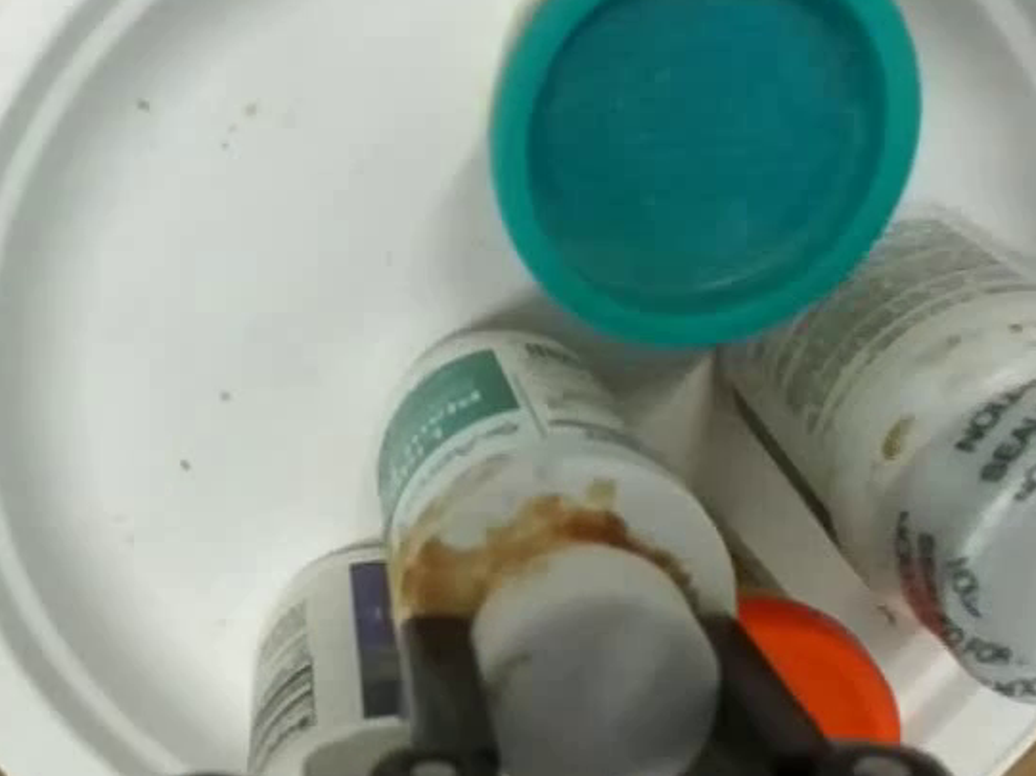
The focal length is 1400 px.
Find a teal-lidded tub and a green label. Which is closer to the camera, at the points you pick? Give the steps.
Teal-lidded tub: pixel (703, 131), depth ≈ 16.9 cm
Green label: pixel (452, 403), depth ≈ 19.8 cm
Compare the depths: 16.9 < 19.8
Closer: teal-lidded tub
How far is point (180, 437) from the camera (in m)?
0.244
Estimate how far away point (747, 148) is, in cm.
17.0
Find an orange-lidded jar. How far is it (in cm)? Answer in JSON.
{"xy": [828, 667], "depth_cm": 20.3}
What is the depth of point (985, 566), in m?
0.160
